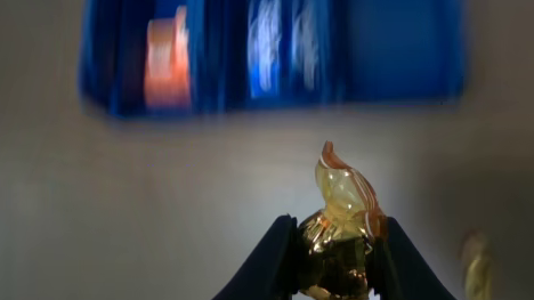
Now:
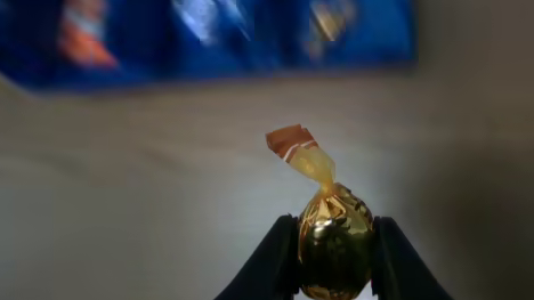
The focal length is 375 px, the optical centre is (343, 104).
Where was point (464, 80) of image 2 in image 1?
[511, 115]
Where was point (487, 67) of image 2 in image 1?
[530, 104]
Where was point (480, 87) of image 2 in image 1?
[524, 121]
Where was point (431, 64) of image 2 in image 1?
[482, 101]
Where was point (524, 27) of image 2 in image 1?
out of view
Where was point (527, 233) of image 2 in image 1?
out of view
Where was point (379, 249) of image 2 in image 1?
on the gripper
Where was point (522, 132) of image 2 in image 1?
out of view
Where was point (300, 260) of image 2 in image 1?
on the gripper
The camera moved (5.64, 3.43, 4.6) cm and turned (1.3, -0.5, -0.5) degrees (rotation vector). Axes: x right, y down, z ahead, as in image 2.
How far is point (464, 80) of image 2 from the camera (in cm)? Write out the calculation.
In image 1: (511, 115)
Lens distortion: small
With the camera's turn undone = (511, 115) rotated by (-1.3, 0.5, 0.5) degrees = (515, 125)
Disparity in x = 515 - 464 = 51 px
Pixels from centre = 515 - 343 = 172 px
Depth = (focal length · move right - pixels from centre · move ahead) / disparity = (375 · 5.64 - 172 · 4.6) / 51 = (2115 - 791.2) / 51 = 1323.8 / 51 = 26.0 cm
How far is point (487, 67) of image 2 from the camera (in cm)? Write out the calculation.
In image 1: (530, 104)
Lens distortion: small
With the camera's turn undone = (530, 104) rotated by (-1.3, 0.5, 0.5) degrees = (534, 114)
Disparity in x = 534 - 487 = 47 px
Pixels from centre = 534 - 343 = 191 px
Depth = (focal length · move right - pixels from centre · move ahead) / disparity = (375 · 5.64 - 191 · 4.6) / 47 = (2115 - 878.6) / 47 = 1236.4 / 47 = 26.3 cm
